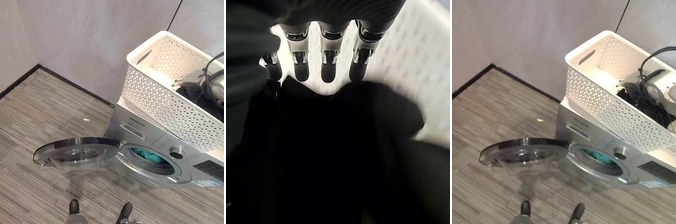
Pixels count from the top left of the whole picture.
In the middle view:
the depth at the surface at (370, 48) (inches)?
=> Roughly 5.0 inches from the viewpoint.
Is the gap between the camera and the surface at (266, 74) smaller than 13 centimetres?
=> Yes.
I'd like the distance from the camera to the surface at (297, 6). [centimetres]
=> Its depth is about 6.5 centimetres.
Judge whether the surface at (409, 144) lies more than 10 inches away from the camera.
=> No.
